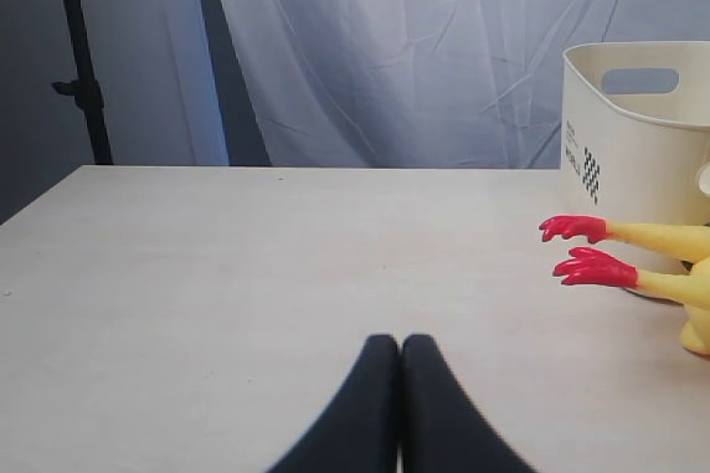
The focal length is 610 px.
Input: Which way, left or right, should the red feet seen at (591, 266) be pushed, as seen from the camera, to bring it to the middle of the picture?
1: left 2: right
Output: 1: left
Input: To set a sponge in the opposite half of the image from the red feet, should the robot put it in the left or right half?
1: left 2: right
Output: 1: left
